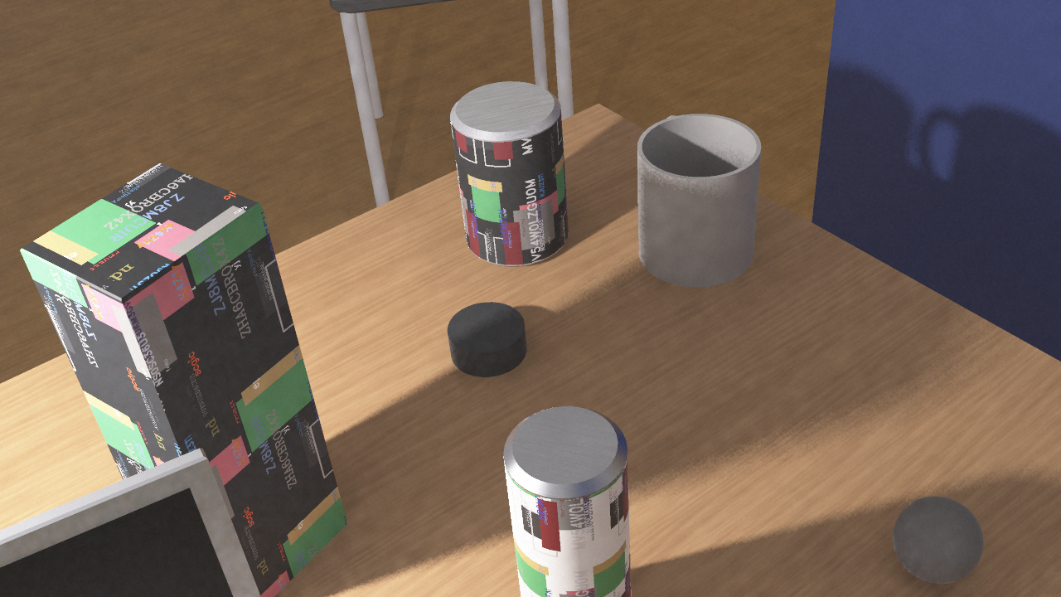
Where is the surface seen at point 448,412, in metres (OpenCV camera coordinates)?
(-0.050, 0.069, 0.689)

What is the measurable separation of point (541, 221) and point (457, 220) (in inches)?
3.76

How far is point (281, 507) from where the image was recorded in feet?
1.878

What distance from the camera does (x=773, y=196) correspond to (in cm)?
221.9

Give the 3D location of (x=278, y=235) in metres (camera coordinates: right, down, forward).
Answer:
(-0.497, -0.125, 2.236)

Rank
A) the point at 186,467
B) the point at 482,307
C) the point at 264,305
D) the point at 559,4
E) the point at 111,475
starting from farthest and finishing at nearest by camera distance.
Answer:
1. the point at 559,4
2. the point at 482,307
3. the point at 111,475
4. the point at 264,305
5. the point at 186,467

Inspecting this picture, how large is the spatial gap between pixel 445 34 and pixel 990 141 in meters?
1.993

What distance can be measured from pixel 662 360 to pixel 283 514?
259 millimetres

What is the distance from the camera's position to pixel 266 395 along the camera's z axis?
53.5 centimetres

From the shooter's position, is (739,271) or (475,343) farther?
(739,271)

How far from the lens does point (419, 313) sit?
30.06 inches

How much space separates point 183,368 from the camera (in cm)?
48.4

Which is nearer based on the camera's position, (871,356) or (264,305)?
(264,305)

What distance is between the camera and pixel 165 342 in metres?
0.470

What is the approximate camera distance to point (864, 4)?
1091 mm

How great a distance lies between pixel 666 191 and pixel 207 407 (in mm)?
340

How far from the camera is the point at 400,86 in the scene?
266.6 cm
